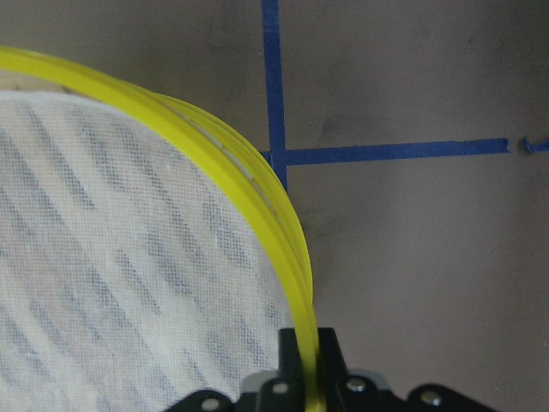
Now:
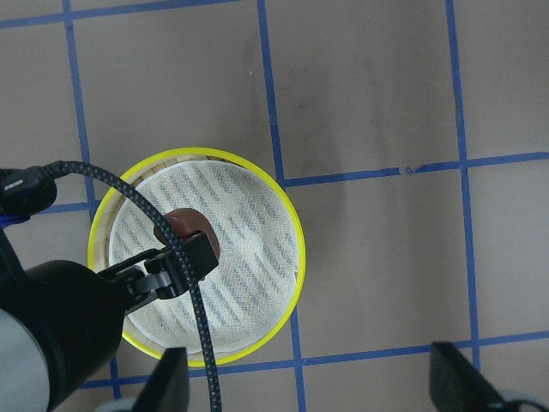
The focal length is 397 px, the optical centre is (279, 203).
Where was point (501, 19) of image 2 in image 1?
out of view
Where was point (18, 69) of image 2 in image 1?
out of view
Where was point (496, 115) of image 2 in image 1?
out of view
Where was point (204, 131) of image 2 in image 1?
[122, 38]
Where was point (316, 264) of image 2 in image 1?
[335, 309]
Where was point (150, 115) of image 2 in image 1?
out of view
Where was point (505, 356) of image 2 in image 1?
out of view
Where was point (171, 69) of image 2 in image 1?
out of view
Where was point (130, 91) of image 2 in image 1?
out of view
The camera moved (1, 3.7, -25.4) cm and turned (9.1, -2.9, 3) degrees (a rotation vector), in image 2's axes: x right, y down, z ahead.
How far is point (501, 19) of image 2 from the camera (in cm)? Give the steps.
In image 1: out of view, so can't triangulate
Depth by eye ~ 50.0 cm
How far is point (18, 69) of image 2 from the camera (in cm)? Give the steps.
In image 1: out of view, so can't triangulate
Depth by eye ~ 49.8 cm
